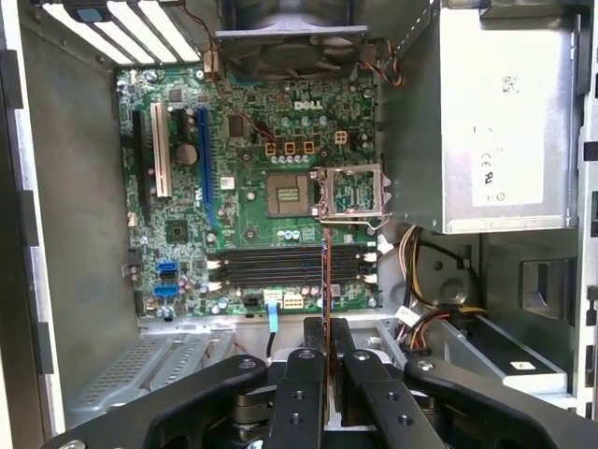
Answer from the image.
Q1. distance from camera to the spot at (434, 87)?
A1. 8.7 inches

Q2. From the spot at (264, 136), how far is the spot at (35, 431)?
A2. 10.9 inches

Q3. Check whether the distance from the camera to the spot at (217, 79) exceeds 30 inches. (yes/no)
A3. no

